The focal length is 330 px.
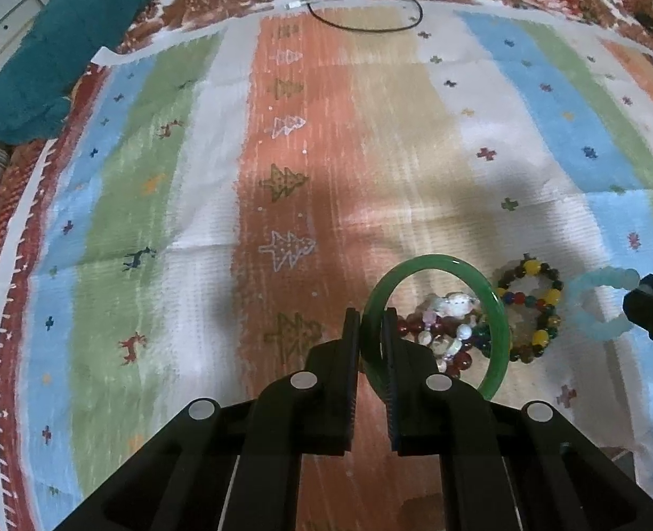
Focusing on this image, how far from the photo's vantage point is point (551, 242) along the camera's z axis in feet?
0.749

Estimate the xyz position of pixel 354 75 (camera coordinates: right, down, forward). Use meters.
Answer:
(0.026, -0.215, 0.328)

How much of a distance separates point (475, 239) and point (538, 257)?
0.058 m

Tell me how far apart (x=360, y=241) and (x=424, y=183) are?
0.259 feet

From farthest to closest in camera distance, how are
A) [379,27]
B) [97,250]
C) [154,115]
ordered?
[379,27], [154,115], [97,250]

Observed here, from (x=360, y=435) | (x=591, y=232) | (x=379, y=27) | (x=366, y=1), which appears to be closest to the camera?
(x=360, y=435)

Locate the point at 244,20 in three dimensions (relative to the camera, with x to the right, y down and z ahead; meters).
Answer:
(-0.150, -0.392, 0.415)

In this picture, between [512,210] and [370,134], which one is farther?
[370,134]

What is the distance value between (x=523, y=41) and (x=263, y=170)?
1.477 ft

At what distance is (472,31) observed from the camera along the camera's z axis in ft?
1.193

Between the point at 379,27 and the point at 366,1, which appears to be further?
the point at 366,1

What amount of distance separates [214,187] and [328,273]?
0.441 ft

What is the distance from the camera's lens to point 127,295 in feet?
0.814

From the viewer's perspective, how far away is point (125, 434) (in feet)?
0.658

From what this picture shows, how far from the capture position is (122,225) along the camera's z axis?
278mm

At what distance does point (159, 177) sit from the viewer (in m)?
0.296

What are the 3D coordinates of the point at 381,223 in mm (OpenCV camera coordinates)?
(43, -33, 254)

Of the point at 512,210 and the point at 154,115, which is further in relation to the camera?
the point at 154,115

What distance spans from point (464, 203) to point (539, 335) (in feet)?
0.407

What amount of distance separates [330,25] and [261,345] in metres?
0.428

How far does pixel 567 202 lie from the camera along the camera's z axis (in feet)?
0.781

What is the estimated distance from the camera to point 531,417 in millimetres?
57

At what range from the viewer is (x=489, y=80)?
31.4 cm
